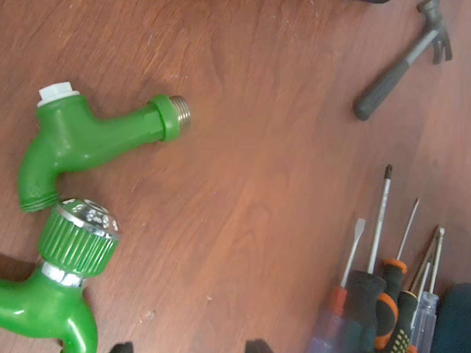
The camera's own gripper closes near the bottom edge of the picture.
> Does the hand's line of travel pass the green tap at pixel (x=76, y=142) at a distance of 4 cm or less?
no
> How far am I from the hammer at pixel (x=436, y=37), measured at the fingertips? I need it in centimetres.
about 41.3 cm
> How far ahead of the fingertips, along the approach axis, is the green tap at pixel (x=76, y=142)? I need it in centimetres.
about 8.8 cm
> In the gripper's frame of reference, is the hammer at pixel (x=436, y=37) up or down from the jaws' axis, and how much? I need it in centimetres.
up: 7.1 cm
